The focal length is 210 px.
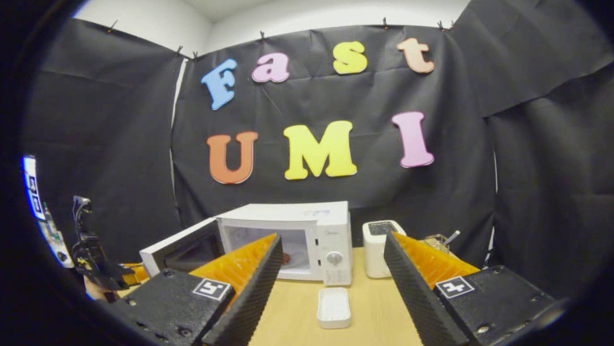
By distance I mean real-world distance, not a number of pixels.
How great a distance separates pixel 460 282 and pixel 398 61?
4.136ft

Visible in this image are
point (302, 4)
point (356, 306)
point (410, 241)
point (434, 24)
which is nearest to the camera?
point (410, 241)

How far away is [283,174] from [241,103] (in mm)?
532

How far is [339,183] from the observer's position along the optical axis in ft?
3.293

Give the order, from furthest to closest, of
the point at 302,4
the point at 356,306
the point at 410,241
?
the point at 302,4, the point at 356,306, the point at 410,241

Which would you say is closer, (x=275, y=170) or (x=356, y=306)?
(x=356, y=306)

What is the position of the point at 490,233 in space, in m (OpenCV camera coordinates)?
(1.022, 0.430, 0.787)

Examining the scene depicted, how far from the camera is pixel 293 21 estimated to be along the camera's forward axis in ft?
4.171

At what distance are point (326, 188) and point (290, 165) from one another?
0.227 metres

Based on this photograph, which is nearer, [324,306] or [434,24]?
[324,306]

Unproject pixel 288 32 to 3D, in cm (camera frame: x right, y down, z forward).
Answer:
(-15.2, -107.7, 111.1)

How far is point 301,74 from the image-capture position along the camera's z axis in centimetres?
105.9

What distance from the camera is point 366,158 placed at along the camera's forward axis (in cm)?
98.1

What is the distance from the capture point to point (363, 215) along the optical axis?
38.69 inches

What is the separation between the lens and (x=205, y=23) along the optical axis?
1.529 meters

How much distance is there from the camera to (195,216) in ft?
3.618

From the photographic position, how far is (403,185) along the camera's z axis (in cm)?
93.5

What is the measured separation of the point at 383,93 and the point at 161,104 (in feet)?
4.325

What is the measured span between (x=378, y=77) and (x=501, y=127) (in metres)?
0.753

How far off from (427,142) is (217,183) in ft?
3.750

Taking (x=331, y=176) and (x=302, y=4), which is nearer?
(x=331, y=176)

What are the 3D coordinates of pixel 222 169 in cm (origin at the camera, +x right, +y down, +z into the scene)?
(-47.0, -1.2, 108.3)

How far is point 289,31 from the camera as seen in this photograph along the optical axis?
3.654ft
